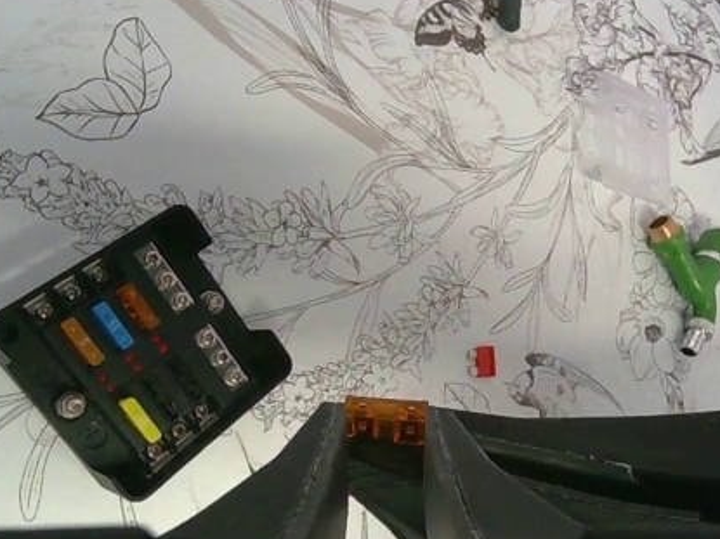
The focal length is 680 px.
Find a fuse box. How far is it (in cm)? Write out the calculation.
Location: (129, 349)
Endpoints: (76, 263), (218, 436)
Size in the image = sqrt((218 - 76)**2 + (436 - 263)**2) = 224 px
Actual size ~ 8.6 cm
Depth = focal length * actual size / size in the image = 680 * 8.6 / 224 = 26.1 cm
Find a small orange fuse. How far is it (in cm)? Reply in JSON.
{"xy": [396, 422], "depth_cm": 15.0}
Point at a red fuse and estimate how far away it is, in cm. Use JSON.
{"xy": [484, 366], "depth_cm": 41.3}
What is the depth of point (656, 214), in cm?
54.6
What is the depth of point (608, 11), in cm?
52.2
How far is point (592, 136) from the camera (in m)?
0.497
